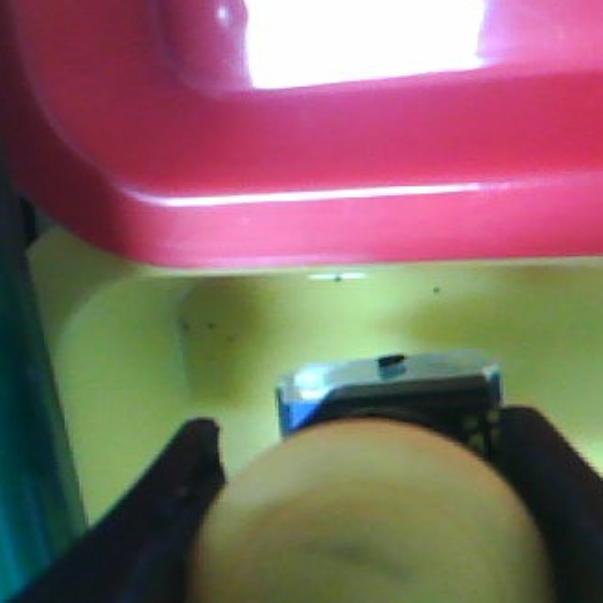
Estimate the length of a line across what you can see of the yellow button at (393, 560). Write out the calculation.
True size ≈ 3.5 cm
Opposite edges: (192, 560), (546, 560)
Size in the image = 546 - 192 = 354 px
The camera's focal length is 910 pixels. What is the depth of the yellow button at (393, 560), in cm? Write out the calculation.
Depth = focal length · true size / size in the image = 910 · 3.5 / 354 = 9.0 cm
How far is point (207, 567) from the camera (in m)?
0.088
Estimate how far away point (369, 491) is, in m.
0.086
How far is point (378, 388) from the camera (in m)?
0.110
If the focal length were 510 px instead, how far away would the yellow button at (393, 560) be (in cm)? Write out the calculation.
Depth = focal length · true size / size in the image = 510 · 3.5 / 354 = 5.0 cm
